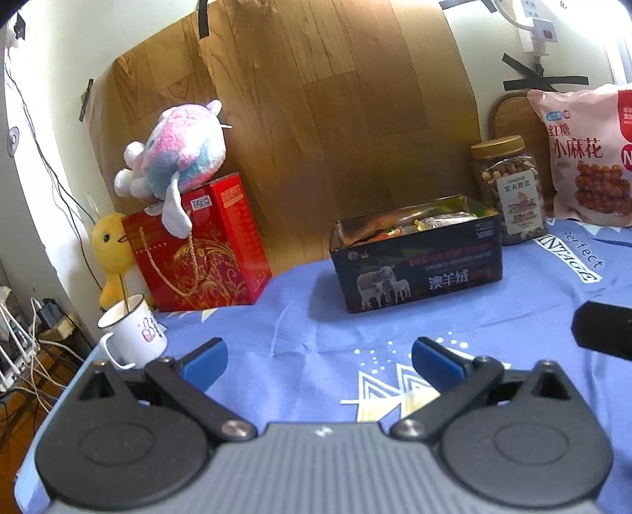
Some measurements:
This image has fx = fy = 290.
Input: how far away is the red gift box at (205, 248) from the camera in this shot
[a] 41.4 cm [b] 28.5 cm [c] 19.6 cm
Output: a
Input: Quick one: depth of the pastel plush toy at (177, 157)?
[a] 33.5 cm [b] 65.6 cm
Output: a
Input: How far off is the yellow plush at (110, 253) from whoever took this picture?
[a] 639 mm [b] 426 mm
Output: b
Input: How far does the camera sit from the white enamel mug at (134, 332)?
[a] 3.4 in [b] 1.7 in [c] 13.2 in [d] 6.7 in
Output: c
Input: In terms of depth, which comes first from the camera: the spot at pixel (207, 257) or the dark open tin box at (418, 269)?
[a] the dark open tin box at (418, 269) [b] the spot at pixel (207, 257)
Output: a
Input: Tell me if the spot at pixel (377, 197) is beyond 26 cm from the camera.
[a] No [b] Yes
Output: b
